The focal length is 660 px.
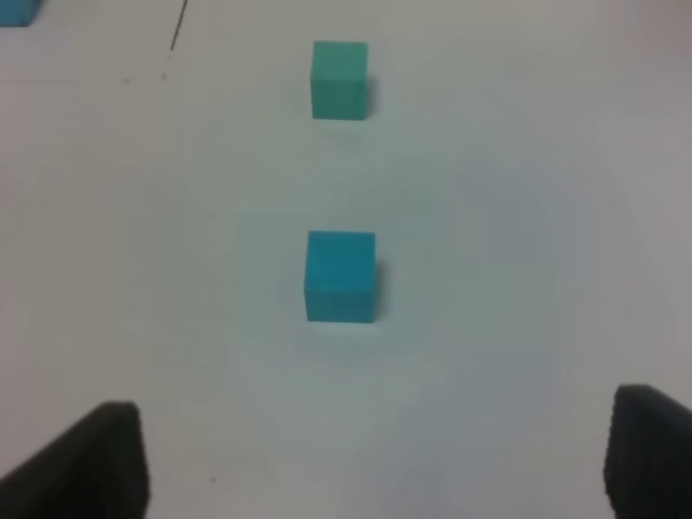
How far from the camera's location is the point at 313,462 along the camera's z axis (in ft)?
1.161

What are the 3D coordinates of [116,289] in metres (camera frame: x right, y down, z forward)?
(-0.145, 0.018, 0.414)

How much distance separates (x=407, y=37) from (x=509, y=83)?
0.099 meters

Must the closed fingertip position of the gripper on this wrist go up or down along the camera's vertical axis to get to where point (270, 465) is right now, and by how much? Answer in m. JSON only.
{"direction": "down", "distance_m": 0.079}

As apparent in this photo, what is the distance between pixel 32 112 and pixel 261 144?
176mm

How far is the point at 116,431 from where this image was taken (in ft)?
0.347

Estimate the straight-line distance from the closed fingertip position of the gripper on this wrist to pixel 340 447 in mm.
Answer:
249

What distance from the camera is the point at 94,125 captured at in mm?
497

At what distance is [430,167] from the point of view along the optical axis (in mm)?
481

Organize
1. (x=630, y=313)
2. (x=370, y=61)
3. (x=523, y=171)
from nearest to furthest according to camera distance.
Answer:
1. (x=630, y=313)
2. (x=523, y=171)
3. (x=370, y=61)

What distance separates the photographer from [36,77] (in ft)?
1.730

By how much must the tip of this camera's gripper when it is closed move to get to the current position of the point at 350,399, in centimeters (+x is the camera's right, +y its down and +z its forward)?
(-0.1, 4.9, 25.4)

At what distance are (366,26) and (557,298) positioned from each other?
0.986 feet

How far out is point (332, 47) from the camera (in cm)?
49.3

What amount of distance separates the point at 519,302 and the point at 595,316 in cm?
4.6

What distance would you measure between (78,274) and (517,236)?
28.7 centimetres

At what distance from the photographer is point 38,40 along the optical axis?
21.82 inches

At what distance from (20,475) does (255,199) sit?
376 mm

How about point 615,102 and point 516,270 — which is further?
point 615,102

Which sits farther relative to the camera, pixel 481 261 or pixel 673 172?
pixel 673 172

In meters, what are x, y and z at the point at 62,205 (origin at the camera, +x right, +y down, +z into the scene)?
(-0.195, -0.037, 0.452)

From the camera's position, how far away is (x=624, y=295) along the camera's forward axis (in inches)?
16.50

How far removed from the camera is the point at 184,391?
376 millimetres

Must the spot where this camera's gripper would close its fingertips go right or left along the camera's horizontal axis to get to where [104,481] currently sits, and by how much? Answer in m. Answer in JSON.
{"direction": "left", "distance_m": 0.040}

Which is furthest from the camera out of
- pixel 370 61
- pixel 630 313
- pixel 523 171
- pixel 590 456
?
pixel 370 61

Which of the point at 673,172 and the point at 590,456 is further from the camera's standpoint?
the point at 673,172

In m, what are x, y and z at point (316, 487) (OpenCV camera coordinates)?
(-0.017, 0.119, 0.346)
